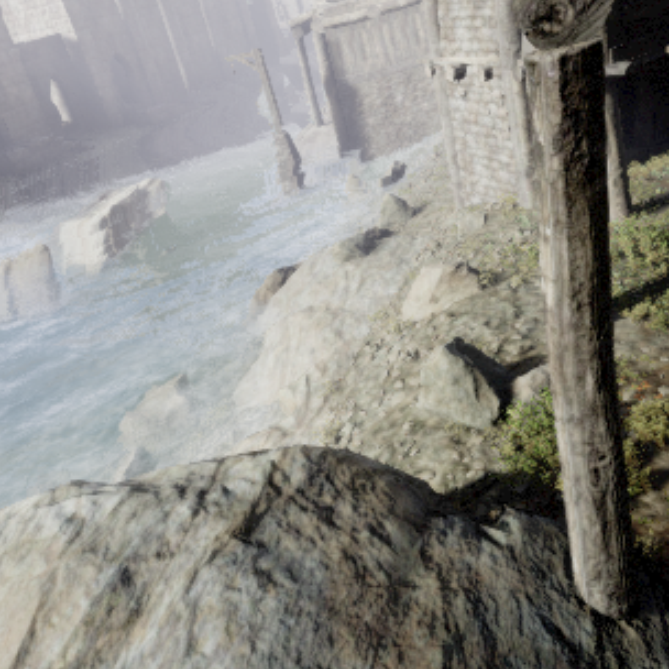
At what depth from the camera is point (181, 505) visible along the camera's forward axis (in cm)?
549

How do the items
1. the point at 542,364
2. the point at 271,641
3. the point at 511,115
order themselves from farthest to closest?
1. the point at 511,115
2. the point at 542,364
3. the point at 271,641

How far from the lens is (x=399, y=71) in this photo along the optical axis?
28.7m

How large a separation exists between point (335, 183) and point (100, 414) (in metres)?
14.4

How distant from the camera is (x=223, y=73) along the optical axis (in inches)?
2396

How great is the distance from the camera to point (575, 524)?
16.0 feet

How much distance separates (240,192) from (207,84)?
31.1 m

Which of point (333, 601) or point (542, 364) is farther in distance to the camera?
point (542, 364)

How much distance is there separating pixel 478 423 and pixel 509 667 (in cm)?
361

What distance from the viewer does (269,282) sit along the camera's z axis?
53.7 ft

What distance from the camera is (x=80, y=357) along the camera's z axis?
64.6 feet

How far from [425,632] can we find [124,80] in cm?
6278

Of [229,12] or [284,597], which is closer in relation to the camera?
[284,597]

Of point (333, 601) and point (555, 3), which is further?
point (333, 601)

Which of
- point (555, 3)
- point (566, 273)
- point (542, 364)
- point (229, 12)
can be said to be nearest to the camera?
point (555, 3)

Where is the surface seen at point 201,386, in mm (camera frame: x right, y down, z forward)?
(-2570, 912, 15044)

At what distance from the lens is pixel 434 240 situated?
50.4 ft

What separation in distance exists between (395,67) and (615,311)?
73.0 feet

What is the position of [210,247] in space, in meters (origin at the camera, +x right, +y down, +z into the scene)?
(-4.12, -3.14, 24.79)

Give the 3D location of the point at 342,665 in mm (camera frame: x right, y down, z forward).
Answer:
(87, 1894, 4489)

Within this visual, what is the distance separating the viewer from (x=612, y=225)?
11.8m

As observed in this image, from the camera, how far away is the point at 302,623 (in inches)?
185

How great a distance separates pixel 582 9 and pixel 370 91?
27509 millimetres
